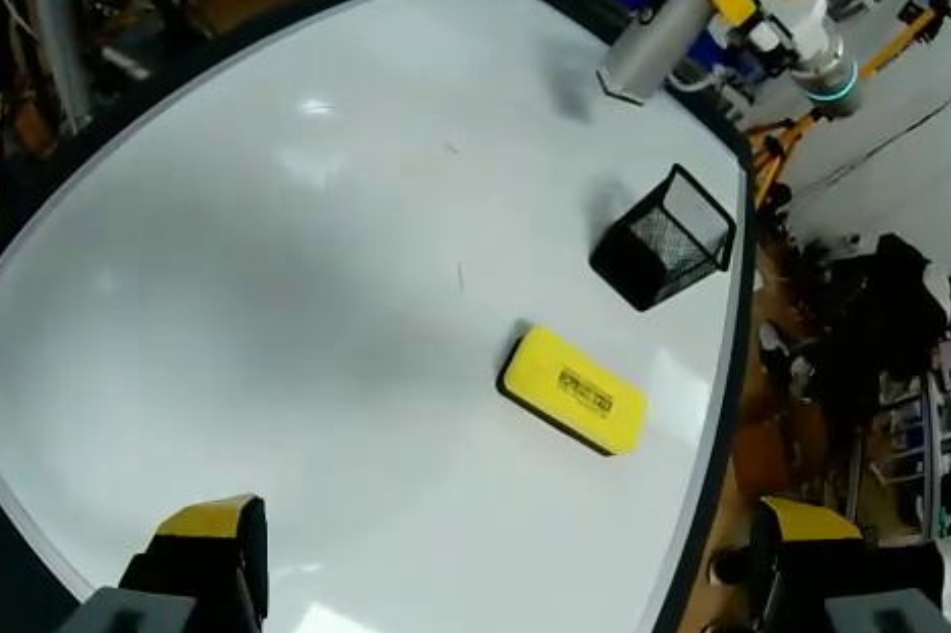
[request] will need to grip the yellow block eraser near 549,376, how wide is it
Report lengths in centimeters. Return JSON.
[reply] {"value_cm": 5.2}
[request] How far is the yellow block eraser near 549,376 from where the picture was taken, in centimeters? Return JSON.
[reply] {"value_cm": 28.5}
